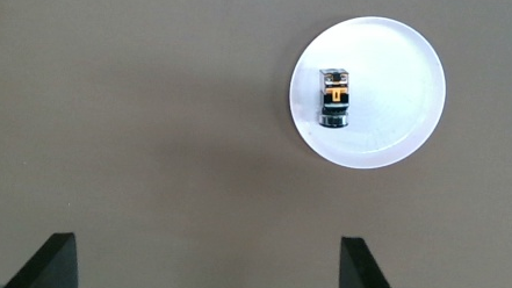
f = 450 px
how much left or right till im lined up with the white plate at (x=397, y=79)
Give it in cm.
The arm's lateral step to align the jaws with the white plate is 20.4 centimeters right.
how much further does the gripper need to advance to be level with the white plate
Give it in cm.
To be level with the white plate, the gripper must still advance 38.6 centimeters.
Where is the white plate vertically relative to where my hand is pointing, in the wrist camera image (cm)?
In the tool frame, the up-or-down offset from the tool line to the white plate is 2.1 centimeters up.
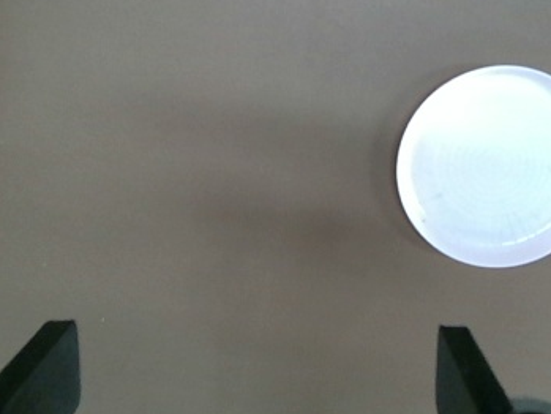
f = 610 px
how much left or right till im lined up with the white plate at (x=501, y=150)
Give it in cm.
The arm's lateral step to align the jaws with the white plate at (x=501, y=150) is 19.5 centimeters right.
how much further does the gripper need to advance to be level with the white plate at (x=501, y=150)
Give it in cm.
To be level with the white plate at (x=501, y=150), the gripper must still advance 39.3 centimeters.
